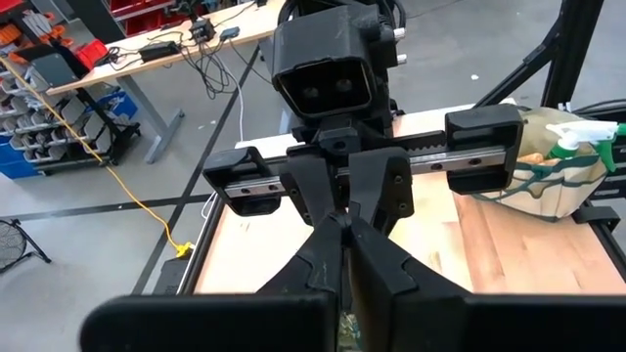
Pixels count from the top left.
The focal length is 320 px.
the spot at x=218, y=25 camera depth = 2.2m
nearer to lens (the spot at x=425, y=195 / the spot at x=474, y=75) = the spot at x=425, y=195
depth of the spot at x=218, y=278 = 0.6m
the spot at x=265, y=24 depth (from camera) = 1.9m
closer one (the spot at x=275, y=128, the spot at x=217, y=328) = the spot at x=217, y=328
